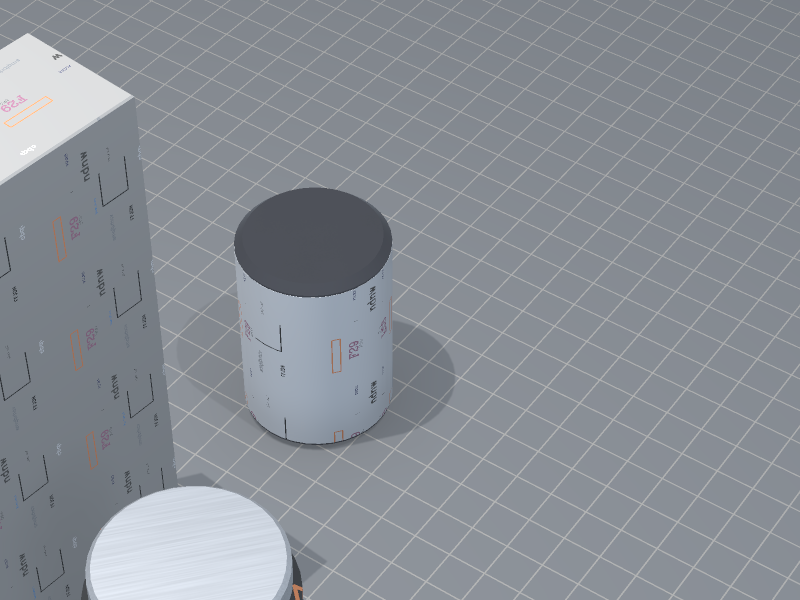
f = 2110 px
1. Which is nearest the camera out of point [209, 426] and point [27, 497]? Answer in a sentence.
Depth-wise, of point [209, 426] and point [27, 497], the nearer is point [27, 497].
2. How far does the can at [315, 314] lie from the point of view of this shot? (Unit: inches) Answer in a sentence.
From the viewpoint of this photo, the can at [315, 314] is 38.1 inches away.
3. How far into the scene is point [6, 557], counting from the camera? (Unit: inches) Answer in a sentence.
The depth of point [6, 557] is 34.2 inches.
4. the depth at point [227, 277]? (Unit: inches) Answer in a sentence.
Looking through the camera, point [227, 277] is about 44.2 inches away.
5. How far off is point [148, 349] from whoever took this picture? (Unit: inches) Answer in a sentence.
The picture puts point [148, 349] at a depth of 34.5 inches.
